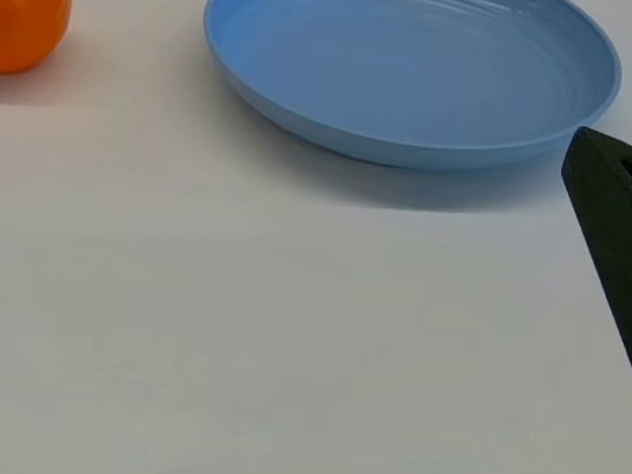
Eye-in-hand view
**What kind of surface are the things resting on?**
They are resting on a plain, pale, flat surface.

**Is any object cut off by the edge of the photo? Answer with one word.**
Yes

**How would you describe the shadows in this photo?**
The shadows are soft, with a noticeable one beneath the round dish.

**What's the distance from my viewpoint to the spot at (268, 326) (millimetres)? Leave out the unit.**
278

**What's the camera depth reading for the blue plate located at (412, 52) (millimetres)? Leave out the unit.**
406

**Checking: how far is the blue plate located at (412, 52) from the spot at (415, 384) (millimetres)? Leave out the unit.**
202

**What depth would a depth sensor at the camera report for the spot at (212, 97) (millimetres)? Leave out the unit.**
367

